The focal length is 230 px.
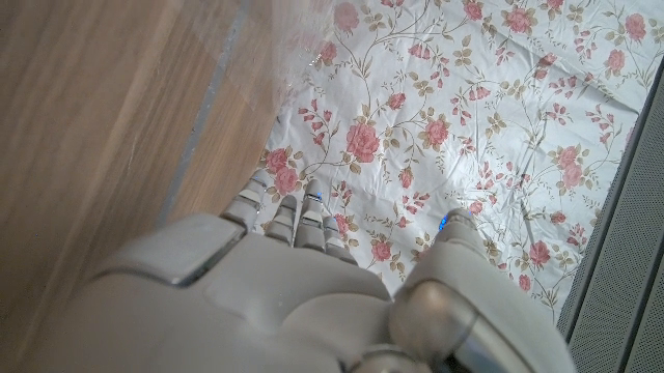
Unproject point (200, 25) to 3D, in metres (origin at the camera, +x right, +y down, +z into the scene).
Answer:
(-0.113, -0.130, 0.191)

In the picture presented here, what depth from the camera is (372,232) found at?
0.57 m

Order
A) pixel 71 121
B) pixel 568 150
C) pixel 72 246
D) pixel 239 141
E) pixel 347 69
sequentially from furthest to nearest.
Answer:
1. pixel 568 150
2. pixel 347 69
3. pixel 239 141
4. pixel 72 246
5. pixel 71 121

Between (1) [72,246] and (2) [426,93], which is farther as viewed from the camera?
(2) [426,93]

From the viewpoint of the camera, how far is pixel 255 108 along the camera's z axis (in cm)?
37.0

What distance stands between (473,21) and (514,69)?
0.15 metres

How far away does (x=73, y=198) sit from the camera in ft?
0.47

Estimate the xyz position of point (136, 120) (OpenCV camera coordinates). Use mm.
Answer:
(-144, -49, 165)

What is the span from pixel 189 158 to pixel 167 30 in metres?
0.12

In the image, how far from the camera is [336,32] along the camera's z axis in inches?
21.00

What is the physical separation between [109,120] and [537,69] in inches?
32.29

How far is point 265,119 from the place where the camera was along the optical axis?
1.417 ft

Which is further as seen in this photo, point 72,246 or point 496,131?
point 496,131

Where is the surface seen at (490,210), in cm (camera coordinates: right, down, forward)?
(38.4, 3.9, 57.6)

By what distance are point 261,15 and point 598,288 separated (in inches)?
64.69

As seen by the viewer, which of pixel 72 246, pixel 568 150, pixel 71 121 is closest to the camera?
pixel 71 121

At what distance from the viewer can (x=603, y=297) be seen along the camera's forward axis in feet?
3.44

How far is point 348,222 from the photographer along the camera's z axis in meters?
0.57

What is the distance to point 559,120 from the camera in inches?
23.15

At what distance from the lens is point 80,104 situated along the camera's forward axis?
127 millimetres

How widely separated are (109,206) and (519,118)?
772mm

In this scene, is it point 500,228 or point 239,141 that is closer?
point 239,141

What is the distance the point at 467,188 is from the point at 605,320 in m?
1.11
